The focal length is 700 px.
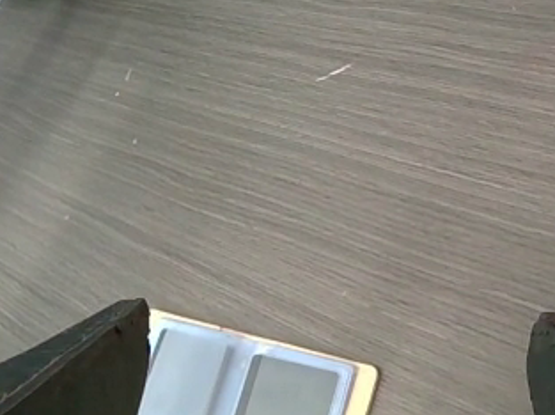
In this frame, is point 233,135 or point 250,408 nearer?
point 250,408

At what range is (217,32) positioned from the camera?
51.0 cm

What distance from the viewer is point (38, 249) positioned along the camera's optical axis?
51.2cm

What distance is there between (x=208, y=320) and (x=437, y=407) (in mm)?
148

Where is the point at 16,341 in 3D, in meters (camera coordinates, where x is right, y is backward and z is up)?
(-0.175, -0.483, -0.091)

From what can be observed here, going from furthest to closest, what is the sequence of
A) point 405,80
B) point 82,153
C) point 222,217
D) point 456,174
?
point 82,153 > point 222,217 > point 405,80 > point 456,174

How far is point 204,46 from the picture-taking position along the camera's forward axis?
510 mm

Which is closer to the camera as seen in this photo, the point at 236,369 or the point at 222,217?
the point at 236,369

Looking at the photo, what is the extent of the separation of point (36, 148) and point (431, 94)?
0.33 meters

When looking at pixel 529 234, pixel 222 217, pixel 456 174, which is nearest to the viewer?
pixel 529 234

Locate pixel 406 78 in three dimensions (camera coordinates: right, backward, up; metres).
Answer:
(0.075, -0.400, 0.074)

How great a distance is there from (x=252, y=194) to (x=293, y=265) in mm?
60

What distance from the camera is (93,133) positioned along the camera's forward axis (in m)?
0.54

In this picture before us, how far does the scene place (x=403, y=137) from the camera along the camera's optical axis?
0.38 metres

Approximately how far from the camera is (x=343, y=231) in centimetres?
37.9

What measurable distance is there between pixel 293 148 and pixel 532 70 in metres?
0.14

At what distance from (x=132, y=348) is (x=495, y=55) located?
297mm

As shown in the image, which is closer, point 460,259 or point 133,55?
point 460,259

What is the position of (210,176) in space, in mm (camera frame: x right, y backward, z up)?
(-42, -452, 19)

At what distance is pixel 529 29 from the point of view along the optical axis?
370mm

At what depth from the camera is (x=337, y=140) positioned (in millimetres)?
408

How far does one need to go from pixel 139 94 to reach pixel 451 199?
0.27 meters

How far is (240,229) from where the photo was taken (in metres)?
0.42
